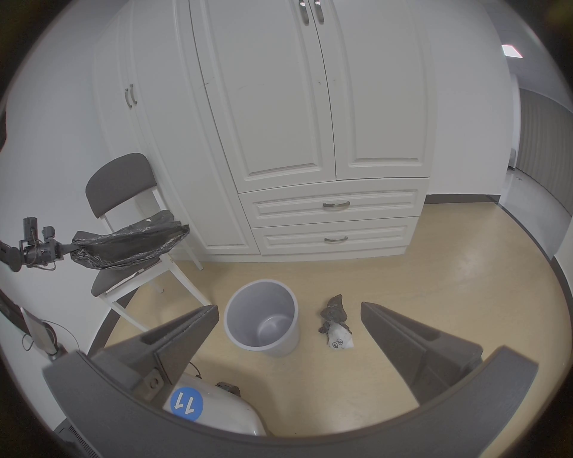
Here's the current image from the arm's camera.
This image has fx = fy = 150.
camera proximity pixel (158,258) vs pixel (351,256):
pixel (158,258)
pixel (274,137) camera depth:
48.1 cm
pixel (348,245) depth:
73.0 cm
